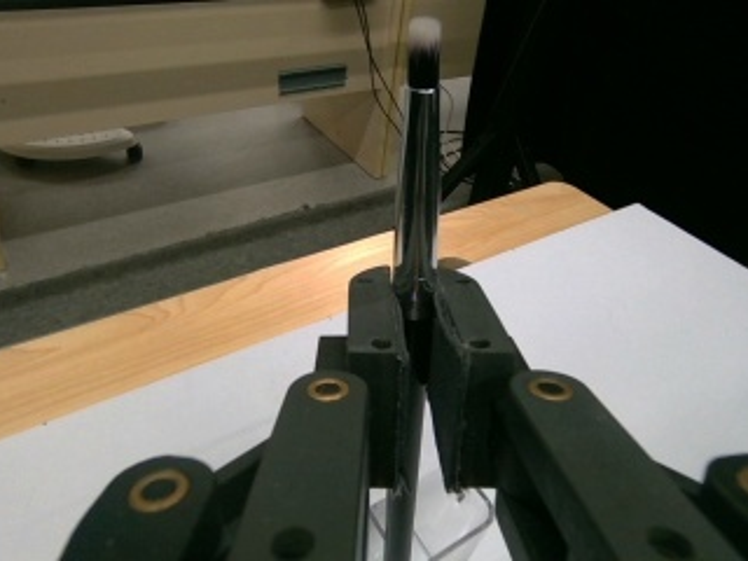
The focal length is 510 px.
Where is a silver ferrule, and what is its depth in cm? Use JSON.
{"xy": [417, 197], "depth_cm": 9.0}
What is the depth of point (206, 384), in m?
0.34
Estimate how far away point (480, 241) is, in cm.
52.5
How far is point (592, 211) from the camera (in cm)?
59.3
